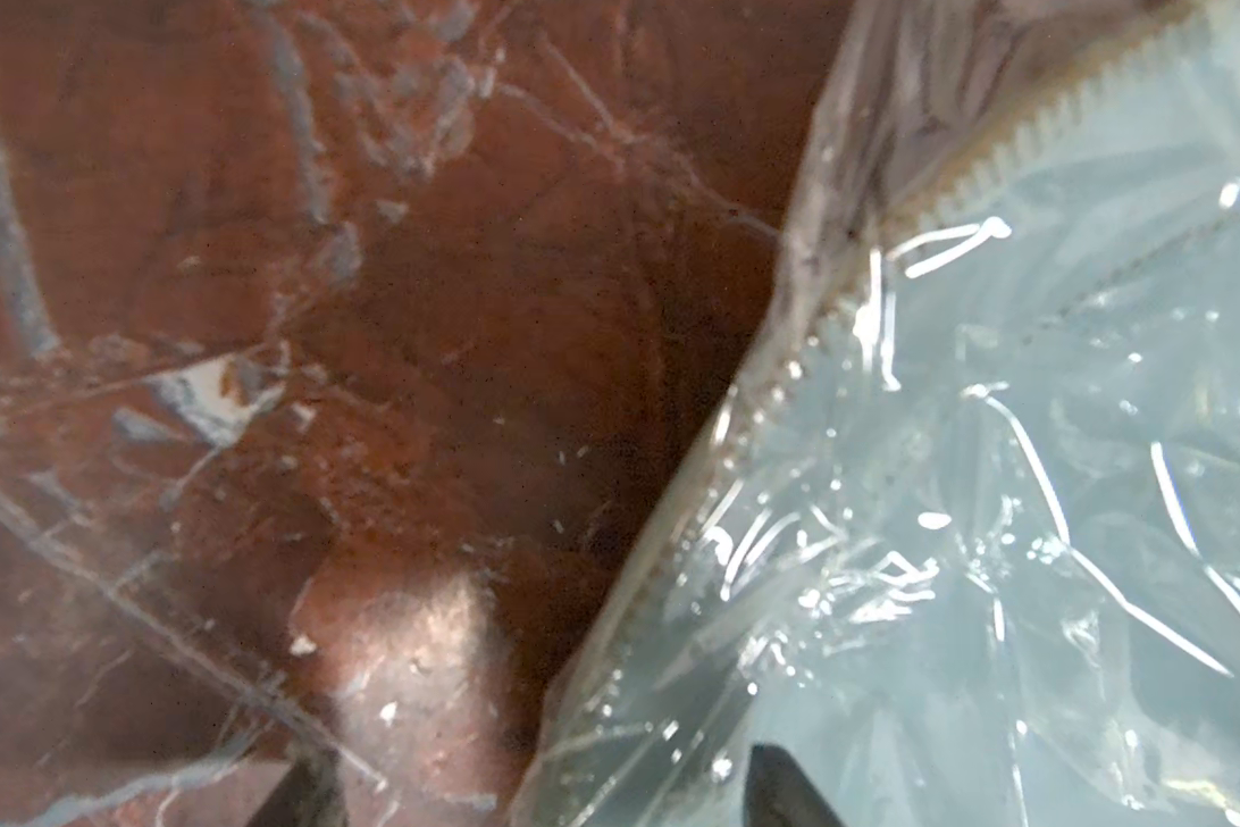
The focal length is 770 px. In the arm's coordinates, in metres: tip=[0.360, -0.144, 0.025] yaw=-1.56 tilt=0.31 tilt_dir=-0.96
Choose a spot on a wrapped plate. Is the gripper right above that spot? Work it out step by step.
Wrapped plate: pixel (1169, 447)
Spot straight below the gripper: (518, 706)
Offset right in the picture ~ 0.091 m
Offset up in the picture ~ 0.033 m
Picture right, in the arm's axes = (cos(yaw), sin(yaw)) = (cos(-1.56), sin(-1.56)) = (0.011, -1.000)
Picture up, in the arm's axes = (-sin(yaw), cos(yaw)) = (1.000, 0.011)
Move = offset right * picture right + offset up * picture up = 0.091 * (0.011, -1.000) + 0.033 * (1.000, 0.011) = (0.034, -0.091) m
New position = tip + move = (0.360, -0.144) + (0.034, -0.091) = (0.394, -0.235) m
Distance to move = sqrt(0.034**2 + (-0.091)**2) = 0.097 m
Lined up (within 0.02 m)? 0.097 >= 0.02, so no
